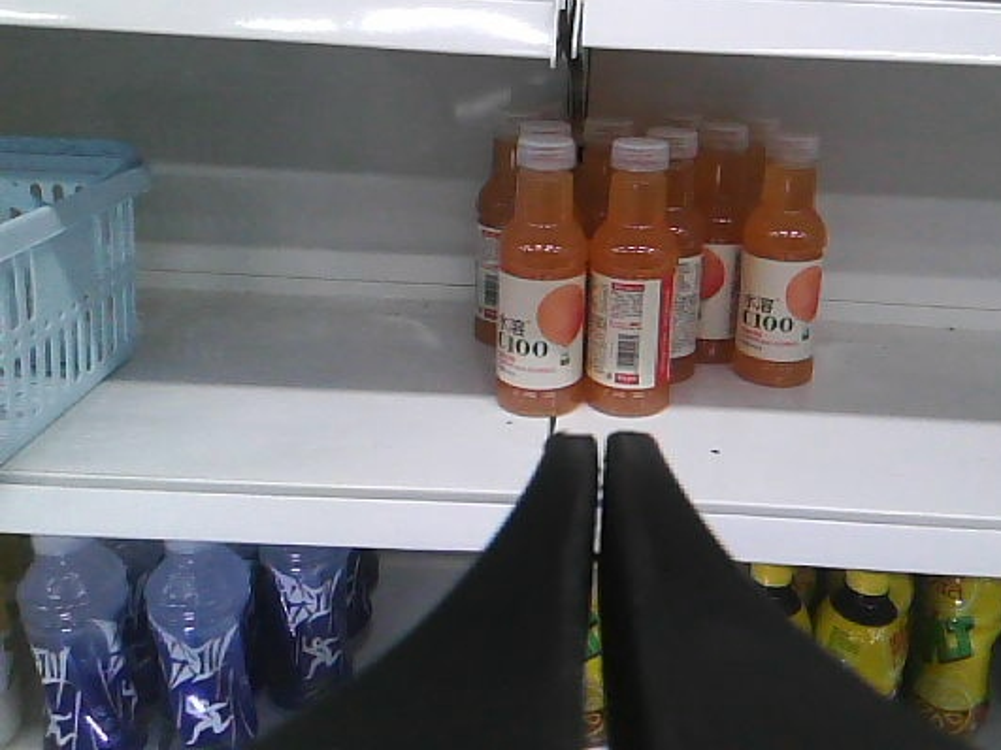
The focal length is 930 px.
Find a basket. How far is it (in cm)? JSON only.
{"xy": [68, 321], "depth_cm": 62.1}
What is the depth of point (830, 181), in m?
0.86
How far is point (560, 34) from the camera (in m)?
0.48
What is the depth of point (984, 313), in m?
0.89
